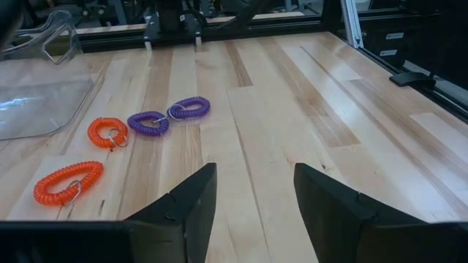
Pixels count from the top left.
Query: For someone behind the camera facing the same way, is the purple coil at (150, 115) on their left-hand side?
(A) no
(B) yes
Result: B
Query: To push the purple coil aside, should the gripper travel along the right or left part of the frame?
(A) right
(B) left
Result: B
